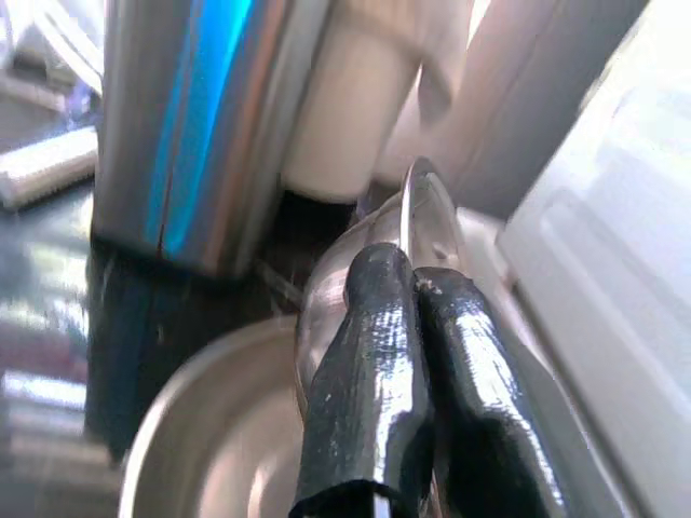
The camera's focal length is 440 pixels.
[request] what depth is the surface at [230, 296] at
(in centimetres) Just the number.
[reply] 30
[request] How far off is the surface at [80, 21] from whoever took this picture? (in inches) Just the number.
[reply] 15
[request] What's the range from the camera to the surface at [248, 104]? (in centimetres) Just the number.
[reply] 23
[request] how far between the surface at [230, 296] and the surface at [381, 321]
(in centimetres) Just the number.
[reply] 25
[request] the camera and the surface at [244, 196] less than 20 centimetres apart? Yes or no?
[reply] no
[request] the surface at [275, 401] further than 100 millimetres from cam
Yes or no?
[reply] yes
